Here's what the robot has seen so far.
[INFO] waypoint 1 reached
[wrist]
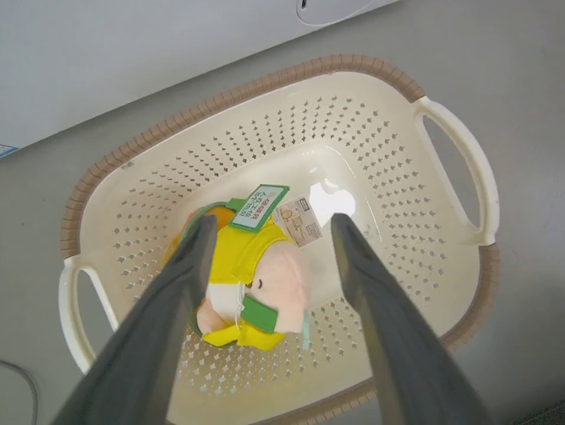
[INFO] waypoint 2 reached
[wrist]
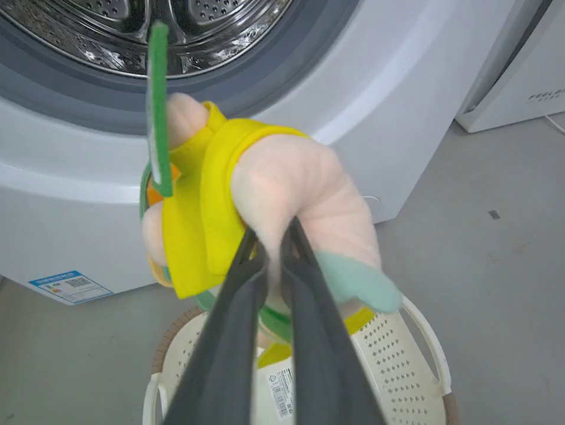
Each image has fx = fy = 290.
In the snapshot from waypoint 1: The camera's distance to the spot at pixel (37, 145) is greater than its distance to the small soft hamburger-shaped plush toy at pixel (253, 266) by 5.5 in.
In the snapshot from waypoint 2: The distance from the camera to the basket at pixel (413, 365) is 13.8 in.
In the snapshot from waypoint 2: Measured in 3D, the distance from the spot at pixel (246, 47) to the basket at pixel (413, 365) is 16.5 in.
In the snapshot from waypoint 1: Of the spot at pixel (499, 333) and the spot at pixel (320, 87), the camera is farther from the spot at pixel (499, 333).
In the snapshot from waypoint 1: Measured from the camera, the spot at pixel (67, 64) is 9.9 in away.
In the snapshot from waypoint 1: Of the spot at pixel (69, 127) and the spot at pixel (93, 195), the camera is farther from the spot at pixel (69, 127).
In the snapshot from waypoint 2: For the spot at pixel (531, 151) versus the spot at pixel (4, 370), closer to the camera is the spot at pixel (4, 370).
